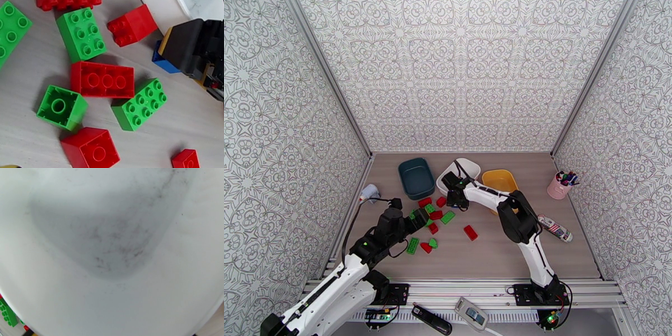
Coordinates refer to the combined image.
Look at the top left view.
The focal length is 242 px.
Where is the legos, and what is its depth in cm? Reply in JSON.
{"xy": [103, 78], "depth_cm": 23.0}
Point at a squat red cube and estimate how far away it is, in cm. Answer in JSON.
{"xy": [90, 151], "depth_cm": 19.1}
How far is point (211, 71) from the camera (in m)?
0.220
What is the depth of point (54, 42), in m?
0.226
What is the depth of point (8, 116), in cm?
18.7
